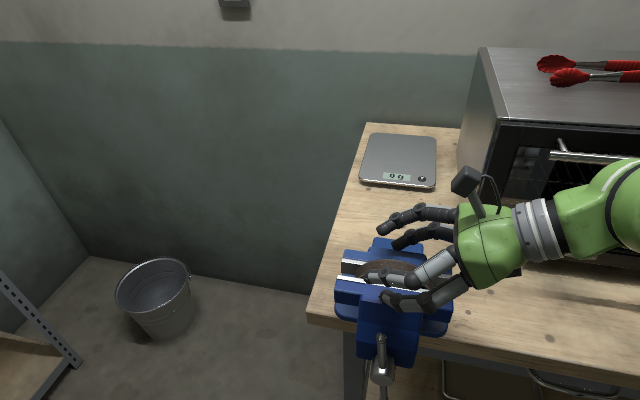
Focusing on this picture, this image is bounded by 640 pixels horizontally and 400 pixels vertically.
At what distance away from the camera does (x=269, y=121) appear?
114.2 centimetres

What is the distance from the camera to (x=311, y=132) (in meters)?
1.13

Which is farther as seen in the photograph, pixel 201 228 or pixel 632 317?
pixel 201 228

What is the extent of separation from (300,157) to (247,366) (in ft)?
2.81

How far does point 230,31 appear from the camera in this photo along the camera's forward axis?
0.99 m

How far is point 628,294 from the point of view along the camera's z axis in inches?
22.43

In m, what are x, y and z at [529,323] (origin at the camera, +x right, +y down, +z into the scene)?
(0.310, 0.183, 0.539)

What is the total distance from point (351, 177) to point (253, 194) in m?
0.60

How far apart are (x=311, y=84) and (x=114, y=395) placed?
4.405 feet

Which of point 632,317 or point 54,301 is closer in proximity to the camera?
point 632,317

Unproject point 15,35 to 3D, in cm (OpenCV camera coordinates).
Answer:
(-98.2, -53.1, 117.5)

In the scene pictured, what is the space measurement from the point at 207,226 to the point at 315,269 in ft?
1.62

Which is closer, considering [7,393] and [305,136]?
[305,136]

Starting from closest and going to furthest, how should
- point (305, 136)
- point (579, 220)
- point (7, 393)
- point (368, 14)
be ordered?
point (579, 220) → point (368, 14) → point (305, 136) → point (7, 393)

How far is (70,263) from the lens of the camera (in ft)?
6.01

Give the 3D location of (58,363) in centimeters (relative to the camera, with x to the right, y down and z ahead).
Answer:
(-98.6, 61.6, 137.3)

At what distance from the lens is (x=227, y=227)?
151.6 centimetres

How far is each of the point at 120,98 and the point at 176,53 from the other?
30.8 centimetres

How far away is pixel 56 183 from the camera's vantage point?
63.63 inches

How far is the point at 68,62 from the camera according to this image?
46.86 inches

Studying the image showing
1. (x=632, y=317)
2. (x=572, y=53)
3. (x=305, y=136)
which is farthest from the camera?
(x=305, y=136)

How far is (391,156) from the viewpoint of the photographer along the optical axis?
2.872 ft

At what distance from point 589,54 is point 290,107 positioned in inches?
28.40
